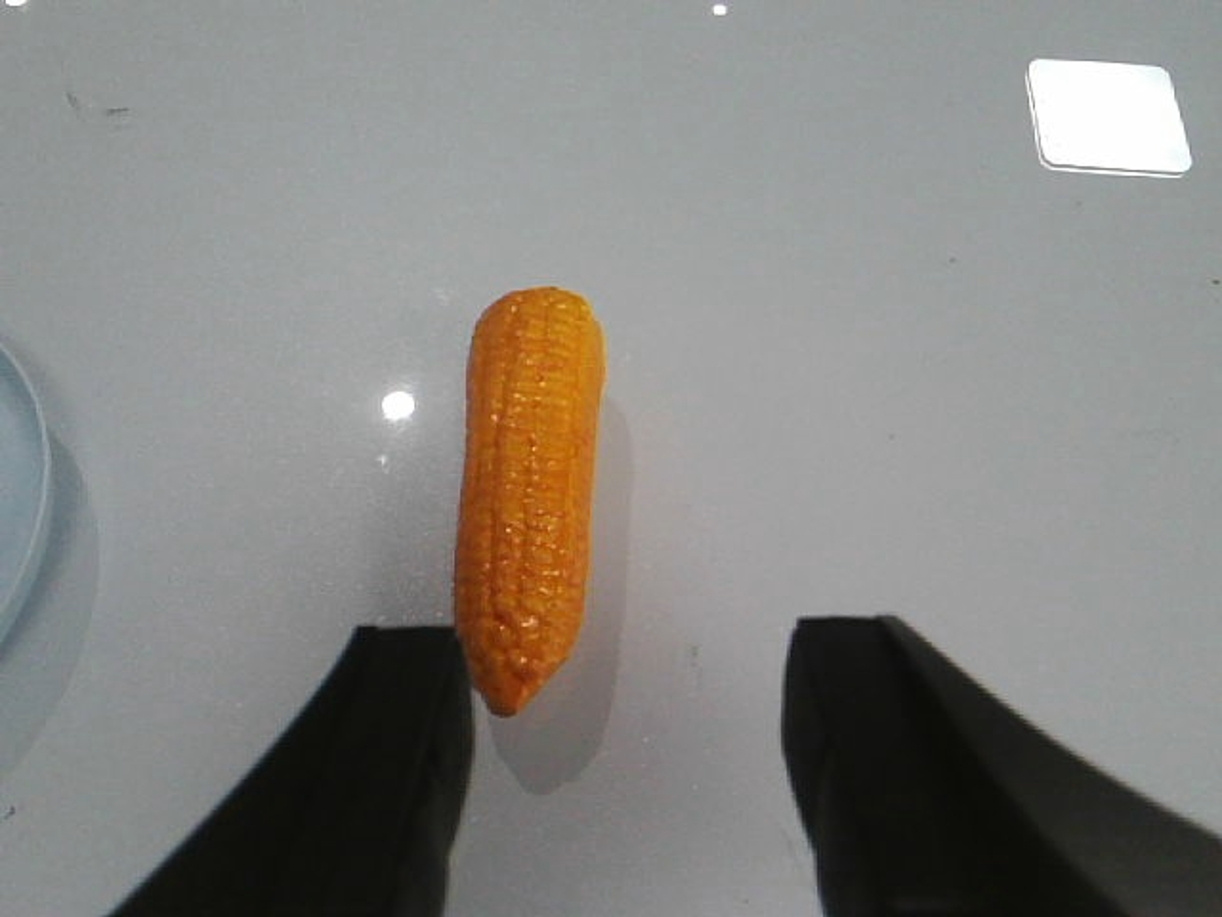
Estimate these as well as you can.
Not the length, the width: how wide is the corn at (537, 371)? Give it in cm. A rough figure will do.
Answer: The corn at (537, 371) measures 4 cm across.
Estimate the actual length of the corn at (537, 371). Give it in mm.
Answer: Taking its longest dimension, the corn at (537, 371) measures about 132 mm.
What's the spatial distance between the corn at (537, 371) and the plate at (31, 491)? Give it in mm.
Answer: The plate at (31, 491) lies at a distance from the corn at (537, 371) of about 176 mm.
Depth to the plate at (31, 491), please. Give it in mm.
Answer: The distance between the lens and the plate at (31, 491) is 316 mm.
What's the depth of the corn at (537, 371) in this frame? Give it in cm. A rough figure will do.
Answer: Seen from the camera, the corn at (537, 371) lies at a depth of 29 cm.
